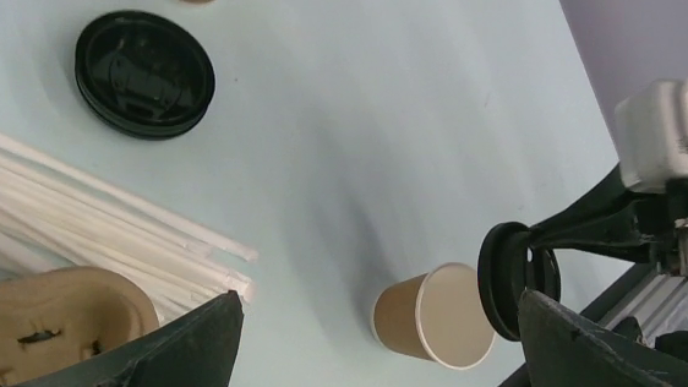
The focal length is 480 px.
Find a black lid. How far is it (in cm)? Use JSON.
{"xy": [143, 74], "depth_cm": 34.7}
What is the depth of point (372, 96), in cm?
49.8
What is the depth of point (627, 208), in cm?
25.6
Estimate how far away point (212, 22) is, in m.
0.411
